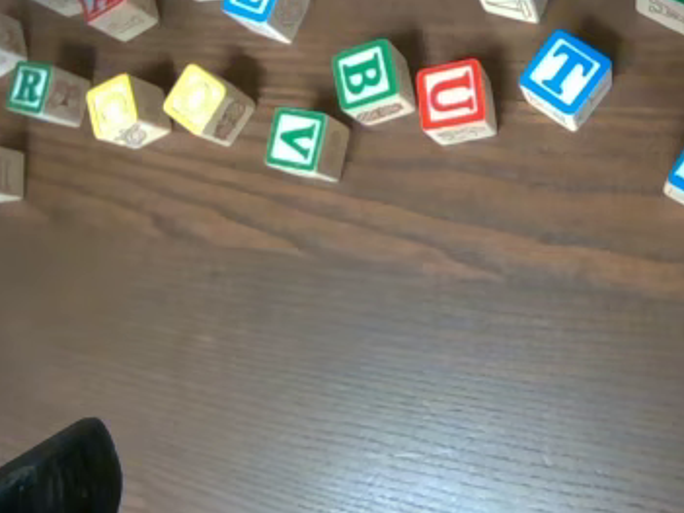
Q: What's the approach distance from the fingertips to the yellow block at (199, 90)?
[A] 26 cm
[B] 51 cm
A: [A] 26 cm
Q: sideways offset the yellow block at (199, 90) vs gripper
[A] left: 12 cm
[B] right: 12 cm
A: [A] left: 12 cm
